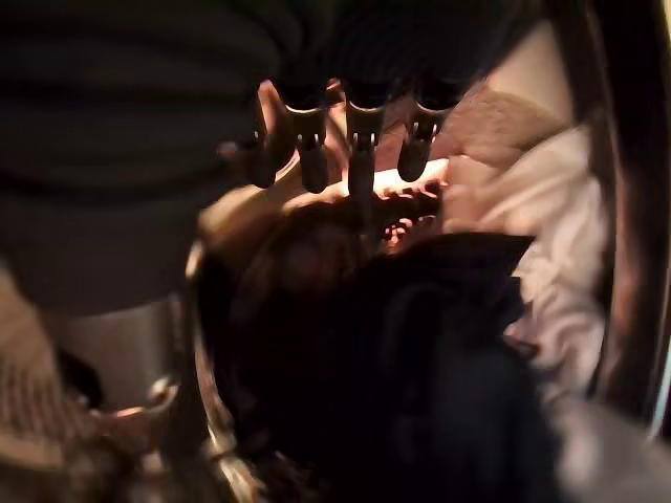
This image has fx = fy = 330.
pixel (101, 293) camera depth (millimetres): 72
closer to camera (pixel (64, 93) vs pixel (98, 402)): pixel (64, 93)
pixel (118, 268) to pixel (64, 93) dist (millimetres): 35
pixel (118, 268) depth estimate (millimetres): 70
